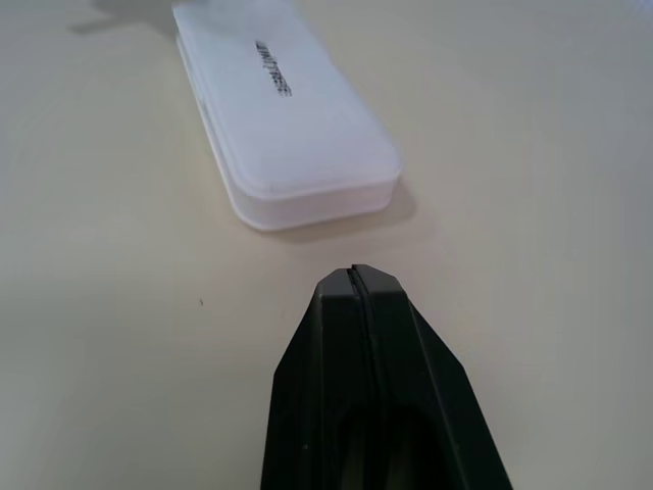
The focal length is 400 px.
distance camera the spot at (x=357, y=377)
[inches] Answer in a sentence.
The camera is separated from the spot at (x=357, y=377) by 2.4 in.

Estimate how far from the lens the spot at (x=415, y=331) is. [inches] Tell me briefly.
The scene depth at the spot at (x=415, y=331) is 2.7 in.

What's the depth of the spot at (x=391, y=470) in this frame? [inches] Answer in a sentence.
The photo places the spot at (x=391, y=470) at a depth of 2.4 in.

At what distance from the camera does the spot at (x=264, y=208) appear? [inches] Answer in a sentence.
Relative to the camera, the spot at (x=264, y=208) sits at a depth of 6.5 in.

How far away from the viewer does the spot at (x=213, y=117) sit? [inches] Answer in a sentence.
Measured from the camera, the spot at (x=213, y=117) is 7.2 in away.

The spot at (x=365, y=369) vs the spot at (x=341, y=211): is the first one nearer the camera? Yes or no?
Yes.

